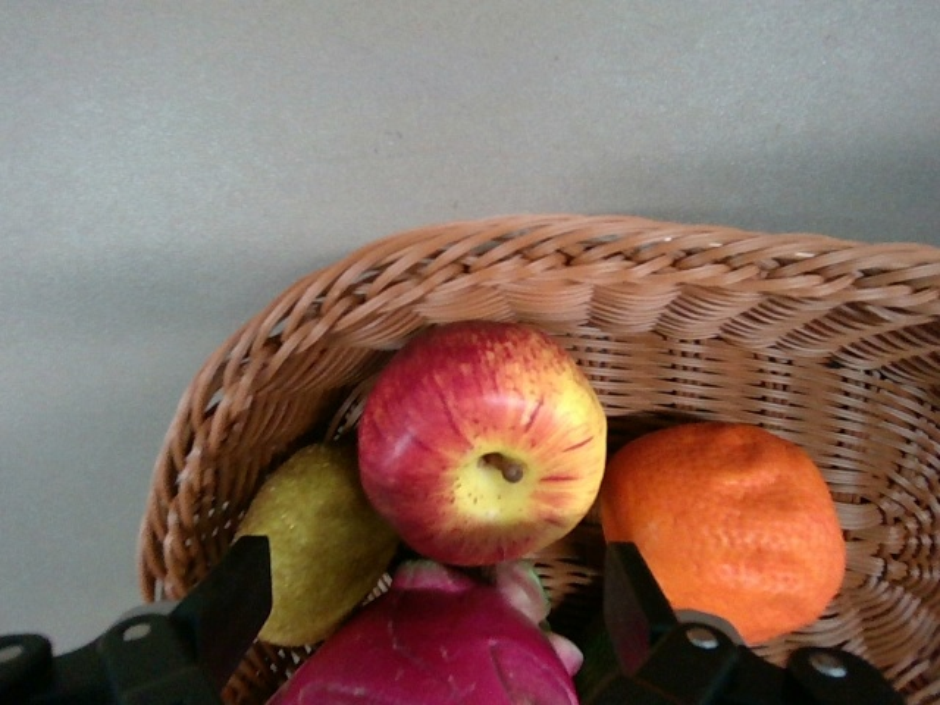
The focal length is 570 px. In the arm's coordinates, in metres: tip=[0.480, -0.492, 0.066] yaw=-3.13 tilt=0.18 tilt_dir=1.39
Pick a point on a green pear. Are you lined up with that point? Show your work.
Green pear: pixel (316, 544)
Going straight down, the gripper lands at: (439, 571)
Offset right in the picture ≈ -0.037 m
Offset up in the picture ≈ 0.005 m
Picture right, in the arm's axes = (cos(yaw), sin(yaw)) = (cos(-3.13), sin(-3.13)) = (-1.000, -0.012)
Picture up, in the arm's axes = (-sin(yaw), cos(yaw)) = (0.012, -1.000)
Move = offset right * picture right + offset up * picture up = -0.037 * (-1.000, -0.012) + 0.005 * (0.012, -1.000) = (0.037, -0.005) m
Target = tip + move = (0.480, -0.492) + (0.037, -0.005) = (0.517, -0.497) m
Distance to move = sqrt(0.037^2 + (-0.005)^2) = 0.037 m
Lined up (within 0.02 m)? 0.037 >= 0.02, so no
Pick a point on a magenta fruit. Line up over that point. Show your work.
Magenta fruit: pixel (434, 655)
Going straight down, the gripper lands at: (439, 571)
Offset right in the picture ≈ -0.001 m
Offset up in the picture ≈ -0.022 m
Picture right, in the arm's axes = (cos(yaw), sin(yaw)) = (cos(-3.13), sin(-3.13)) = (-1.000, -0.012)
Picture up, in the arm's axes = (-sin(yaw), cos(yaw)) = (0.012, -1.000)
Move = offset right * picture right + offset up * picture up = -0.001 * (-1.000, -0.012) + (-0.022) * (0.012, -1.000) = (0.001, 0.022) m
Target = tip + move = (0.480, -0.492) + (0.001, 0.022) = (0.481, -0.470) m
Distance to move = sqrt(0.001^2 + 0.022^2) = 0.022 m
Lined up to begin with (within 0.02 m)? 0.022 >= 0.02, so no
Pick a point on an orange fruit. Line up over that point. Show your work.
Orange fruit: pixel (727, 529)
Going straight down, the gripper lands at: (439, 571)
Offset right in the picture ≈ 0.084 m
Offset up in the picture ≈ 0.011 m
Picture right, in the arm's axes = (cos(yaw), sin(yaw)) = (cos(-3.13), sin(-3.13)) = (-1.000, -0.012)
Picture up, in the arm's axes = (-sin(yaw), cos(yaw)) = (0.012, -1.000)
Move = offset right * picture right + offset up * picture up = 0.084 * (-1.000, -0.012) + 0.011 * (0.012, -1.000) = (-0.084, -0.012) m
Target = tip + move = (0.480, -0.492) + (-0.084, -0.012) = (0.396, -0.504) m
Distance to move = sqrt((-0.084)^2 + (-0.012)^2) = 0.085 m
Lined up to begin with (within 0.02 m)? 0.085 >= 0.02, so no
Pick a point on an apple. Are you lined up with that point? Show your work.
Apple: pixel (482, 442)
Going straight down, the gripper lands at: (439, 571)
Offset right in the picture ≈ 0.014 m
Offset up in the picture ≈ 0.044 m
Picture right, in the arm's axes = (cos(yaw), sin(yaw)) = (cos(-3.13), sin(-3.13)) = (-1.000, -0.012)
Picture up, in the arm's axes = (-sin(yaw), cos(yaw)) = (0.012, -1.000)
Move = offset right * picture right + offset up * picture up = 0.014 * (-1.000, -0.012) + 0.044 * (0.012, -1.000) = (-0.013, -0.044) m
Target = tip + move = (0.480, -0.492) + (-0.013, -0.044) = (0.467, -0.536) m
Distance to move = sqrt((-0.013)^2 + (-0.044)^2) = 0.046 m
Lined up (within 0.02 m)? 0.046 >= 0.02, so no
